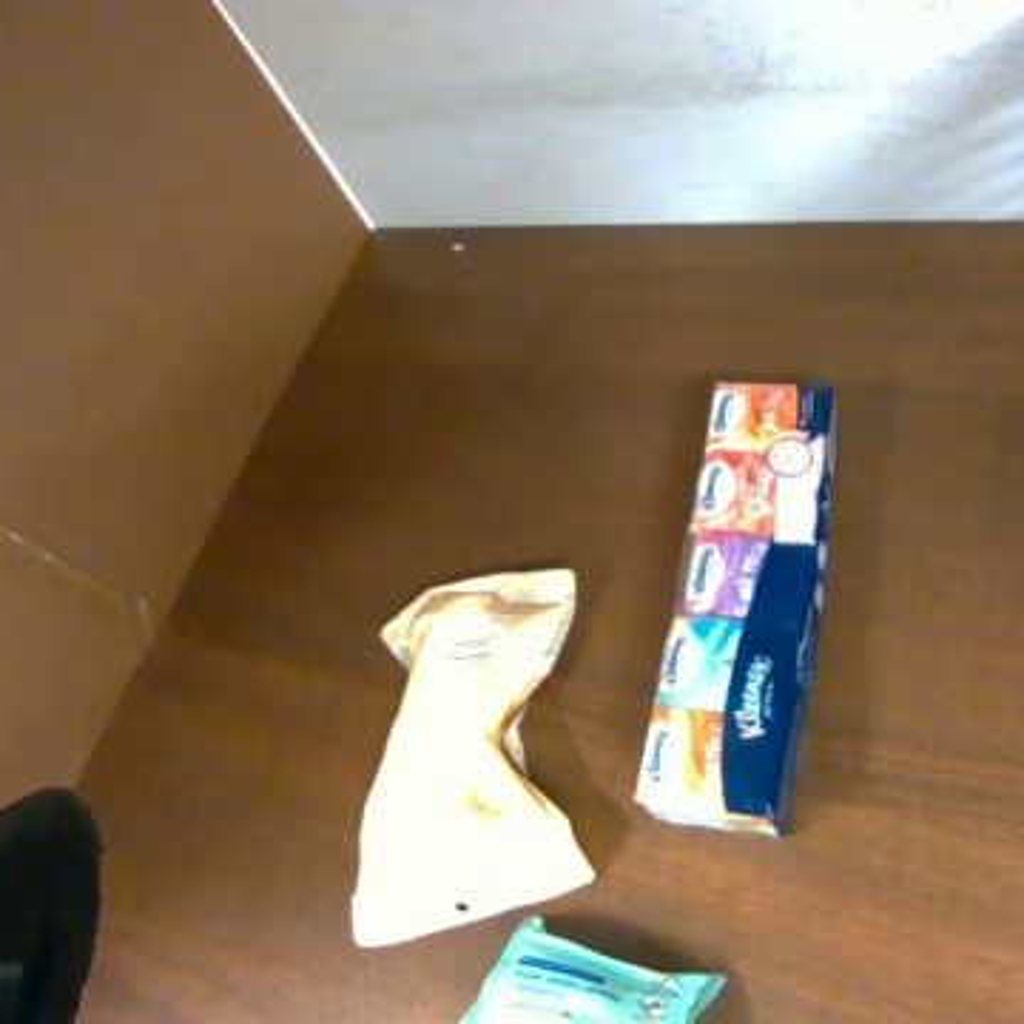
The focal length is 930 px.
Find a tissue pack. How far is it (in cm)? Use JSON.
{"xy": [738, 667], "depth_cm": 49.2}
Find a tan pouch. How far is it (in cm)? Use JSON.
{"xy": [473, 854], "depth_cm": 52.2}
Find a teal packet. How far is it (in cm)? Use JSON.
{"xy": [553, 979], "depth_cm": 46.2}
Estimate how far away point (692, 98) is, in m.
0.643
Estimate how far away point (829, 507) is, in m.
0.585
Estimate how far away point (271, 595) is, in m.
0.693
